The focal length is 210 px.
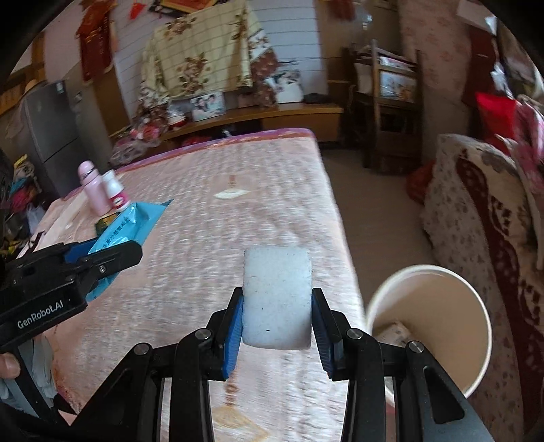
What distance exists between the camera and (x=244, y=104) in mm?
1372

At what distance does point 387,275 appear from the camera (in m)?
0.713

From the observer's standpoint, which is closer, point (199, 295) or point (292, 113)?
point (199, 295)

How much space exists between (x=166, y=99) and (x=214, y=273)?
5.406 ft

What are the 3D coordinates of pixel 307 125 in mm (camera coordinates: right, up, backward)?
(221, 773, -1235)

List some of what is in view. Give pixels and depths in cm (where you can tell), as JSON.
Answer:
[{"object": "big paper bucket", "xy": [476, 306]}, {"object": "white foam block", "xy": [277, 296], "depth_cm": 10.2}]

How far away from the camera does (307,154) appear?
1.605ft

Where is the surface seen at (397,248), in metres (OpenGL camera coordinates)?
(0.533, -0.029, -0.793)

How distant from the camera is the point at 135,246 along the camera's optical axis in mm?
124

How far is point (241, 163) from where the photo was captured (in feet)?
1.640

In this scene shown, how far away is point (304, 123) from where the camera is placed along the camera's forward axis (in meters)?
1.229

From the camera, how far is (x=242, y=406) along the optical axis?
0.148 m

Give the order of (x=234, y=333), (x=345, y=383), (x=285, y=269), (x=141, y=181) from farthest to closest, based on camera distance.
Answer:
(x=141, y=181) > (x=345, y=383) > (x=285, y=269) > (x=234, y=333)

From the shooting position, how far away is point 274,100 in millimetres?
1276

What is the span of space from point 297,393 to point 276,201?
0.292 meters

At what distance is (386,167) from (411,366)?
140.5cm

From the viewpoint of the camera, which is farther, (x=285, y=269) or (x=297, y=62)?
(x=297, y=62)

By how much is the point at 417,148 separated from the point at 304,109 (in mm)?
792
